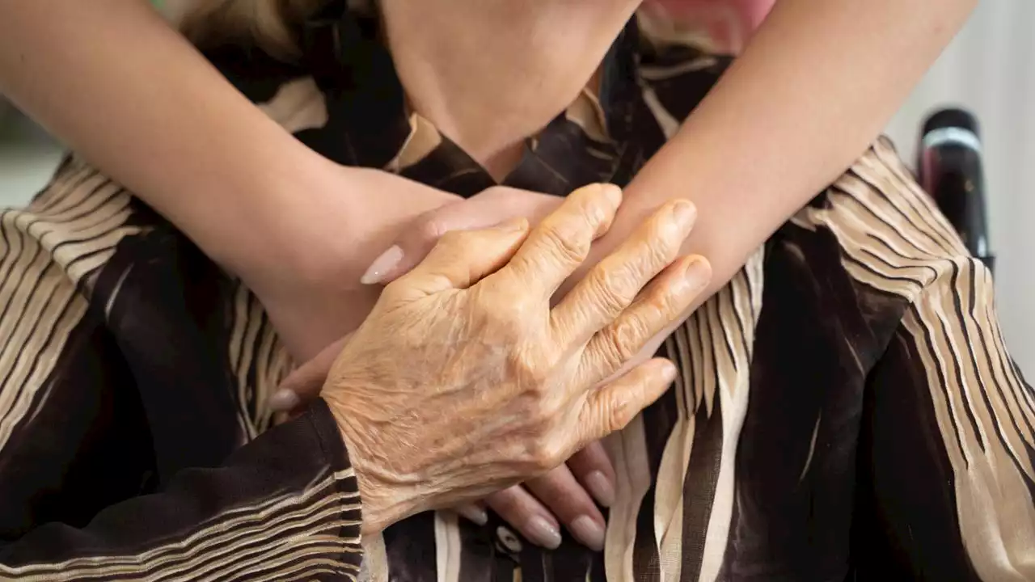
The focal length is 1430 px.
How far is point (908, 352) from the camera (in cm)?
64.7
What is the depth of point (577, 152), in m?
0.722
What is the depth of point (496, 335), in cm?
60.6
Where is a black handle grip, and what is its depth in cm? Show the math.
Position in the image: (956, 175)
Opposite edges: (939, 111), (990, 266)
Size in pixels = sqrt((990 - 939)^2 + (266 - 111)^2) = 163 px
Physical size: about 9.5 cm
Distance from the camera = focal length * physical size / size in pixels = 1430 * 9.5 / 163 = 83.3 cm
